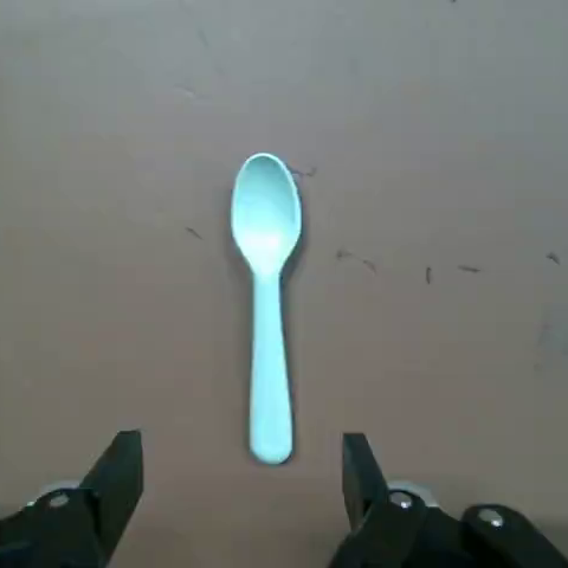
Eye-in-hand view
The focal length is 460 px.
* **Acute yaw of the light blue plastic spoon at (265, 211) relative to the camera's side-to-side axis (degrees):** 90
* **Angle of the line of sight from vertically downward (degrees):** 12
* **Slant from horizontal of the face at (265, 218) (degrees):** 3
